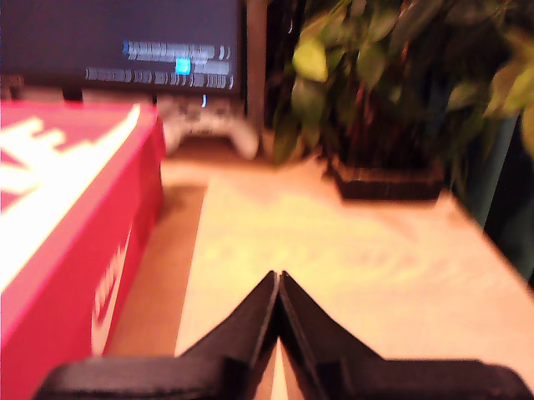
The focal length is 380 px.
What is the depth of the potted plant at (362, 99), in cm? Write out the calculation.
Physical size ~ 24.8 cm
Endpoints: (279, 99), (502, 99)
Size in the image = 502 - 279 = 223 px
Distance = focal length * physical size / size in the image = 380 * 24.8 / 223 = 42.3 cm
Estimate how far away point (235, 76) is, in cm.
42.0
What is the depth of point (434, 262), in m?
0.373
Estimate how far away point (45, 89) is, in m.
0.454
